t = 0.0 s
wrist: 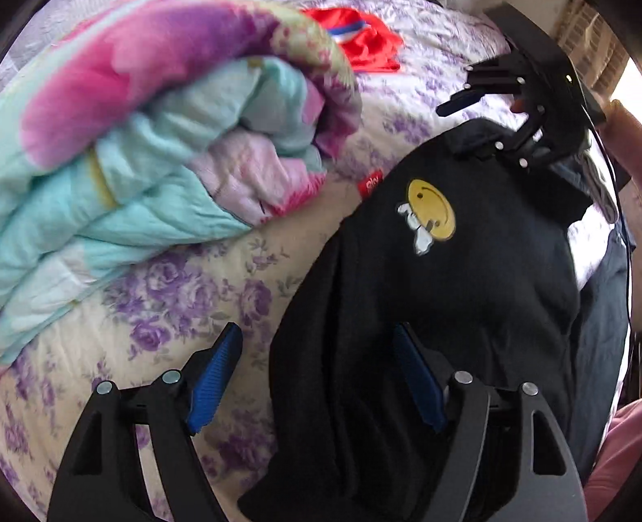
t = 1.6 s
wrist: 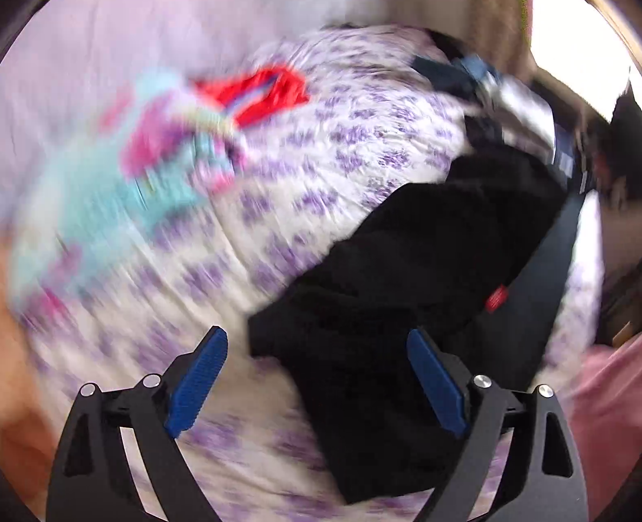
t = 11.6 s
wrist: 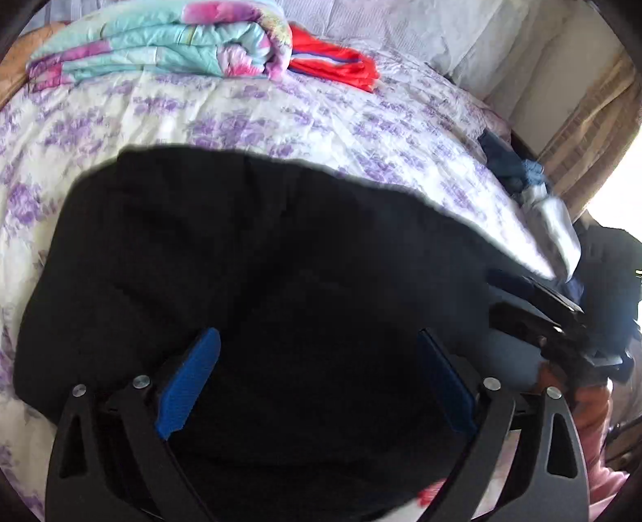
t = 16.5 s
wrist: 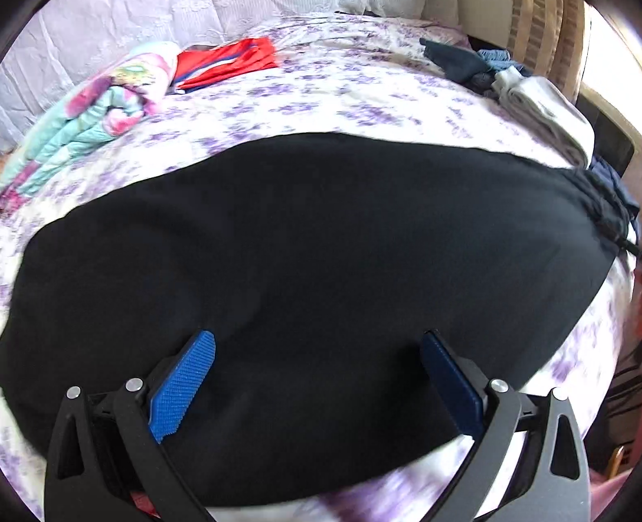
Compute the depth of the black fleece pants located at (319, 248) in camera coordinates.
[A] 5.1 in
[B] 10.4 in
A
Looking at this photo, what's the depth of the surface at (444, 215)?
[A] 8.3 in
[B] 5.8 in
B
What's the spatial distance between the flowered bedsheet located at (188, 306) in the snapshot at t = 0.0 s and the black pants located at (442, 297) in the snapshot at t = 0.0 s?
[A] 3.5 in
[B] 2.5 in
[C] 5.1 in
C
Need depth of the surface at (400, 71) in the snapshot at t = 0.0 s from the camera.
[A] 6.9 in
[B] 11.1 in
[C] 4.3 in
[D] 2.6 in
B
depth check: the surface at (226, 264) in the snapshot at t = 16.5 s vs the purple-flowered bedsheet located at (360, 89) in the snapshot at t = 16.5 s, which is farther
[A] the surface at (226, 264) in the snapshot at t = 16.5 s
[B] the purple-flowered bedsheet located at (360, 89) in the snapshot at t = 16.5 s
B
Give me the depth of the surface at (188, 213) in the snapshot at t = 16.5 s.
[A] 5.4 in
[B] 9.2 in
A
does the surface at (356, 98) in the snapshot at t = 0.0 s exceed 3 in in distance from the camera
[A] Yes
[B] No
A
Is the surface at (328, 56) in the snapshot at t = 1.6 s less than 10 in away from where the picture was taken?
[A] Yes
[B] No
B
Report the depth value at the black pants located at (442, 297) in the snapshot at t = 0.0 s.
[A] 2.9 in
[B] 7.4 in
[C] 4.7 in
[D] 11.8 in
C
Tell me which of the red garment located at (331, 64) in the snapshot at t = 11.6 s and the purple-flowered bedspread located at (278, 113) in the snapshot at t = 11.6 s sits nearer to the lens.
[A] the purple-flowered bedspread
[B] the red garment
A
